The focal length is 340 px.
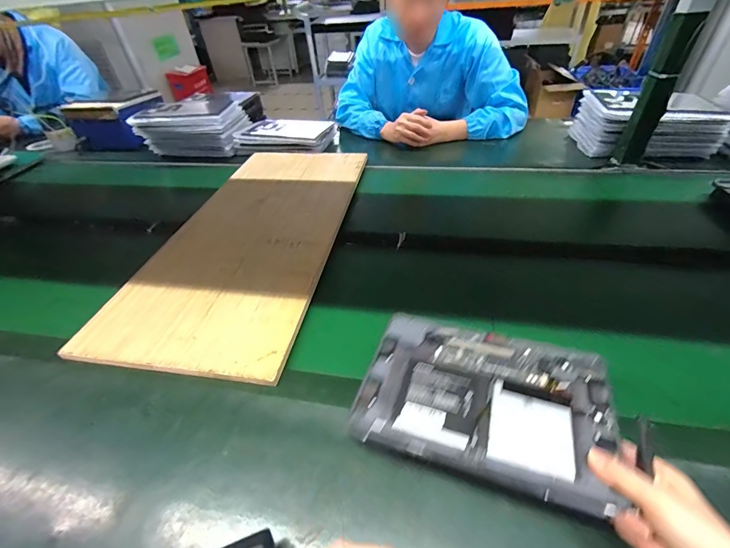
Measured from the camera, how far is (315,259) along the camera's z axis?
634 millimetres

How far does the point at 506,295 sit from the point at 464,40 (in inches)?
31.55

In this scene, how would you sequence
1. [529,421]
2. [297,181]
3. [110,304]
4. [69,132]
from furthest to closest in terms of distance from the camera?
[69,132] → [297,181] → [110,304] → [529,421]

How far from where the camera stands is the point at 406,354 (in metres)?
0.429

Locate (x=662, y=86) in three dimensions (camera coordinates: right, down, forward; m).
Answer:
(0.609, -0.383, 0.706)

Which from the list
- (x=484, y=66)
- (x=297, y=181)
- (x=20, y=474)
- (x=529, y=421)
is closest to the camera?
(x=529, y=421)

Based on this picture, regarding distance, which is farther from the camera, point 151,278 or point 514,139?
point 514,139

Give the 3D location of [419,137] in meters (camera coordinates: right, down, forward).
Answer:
(0.155, -0.388, 0.977)

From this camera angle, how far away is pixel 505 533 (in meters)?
0.333

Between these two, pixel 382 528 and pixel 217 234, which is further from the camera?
pixel 217 234

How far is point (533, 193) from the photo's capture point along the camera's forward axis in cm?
87.3

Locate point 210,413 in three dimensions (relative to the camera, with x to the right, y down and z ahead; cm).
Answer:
(-20.1, 18.2, 45.0)

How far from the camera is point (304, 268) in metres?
0.616

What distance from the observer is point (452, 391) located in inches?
15.00

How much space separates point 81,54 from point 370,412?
188.8 centimetres

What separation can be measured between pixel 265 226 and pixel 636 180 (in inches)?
34.07

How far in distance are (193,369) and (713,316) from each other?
0.881 meters

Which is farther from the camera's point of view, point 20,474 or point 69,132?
point 69,132

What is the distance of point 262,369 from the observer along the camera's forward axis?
1.538 feet

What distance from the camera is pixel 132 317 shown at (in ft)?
1.814

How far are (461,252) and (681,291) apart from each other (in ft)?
1.256

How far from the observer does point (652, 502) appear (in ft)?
0.910

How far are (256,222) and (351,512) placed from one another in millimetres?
571
